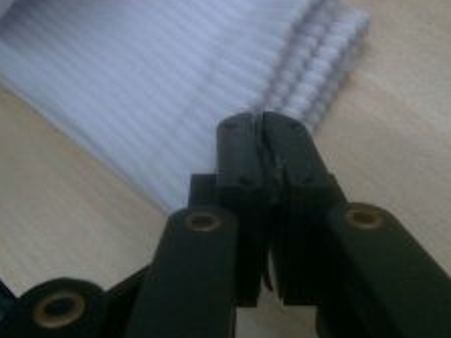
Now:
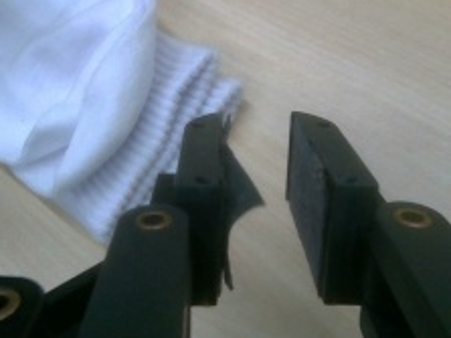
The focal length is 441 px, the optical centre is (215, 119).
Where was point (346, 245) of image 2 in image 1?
on the gripper
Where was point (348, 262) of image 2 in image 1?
on the gripper
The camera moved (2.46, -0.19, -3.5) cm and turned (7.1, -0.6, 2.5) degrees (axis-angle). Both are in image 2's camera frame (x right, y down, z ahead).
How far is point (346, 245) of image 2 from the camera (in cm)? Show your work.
In image 1: it moves with the camera, so can't triangulate
Estimated depth ≈ 6.5 cm
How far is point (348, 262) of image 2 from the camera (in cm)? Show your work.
In image 1: it moves with the camera, so can't triangulate
Estimated depth ≈ 6.5 cm
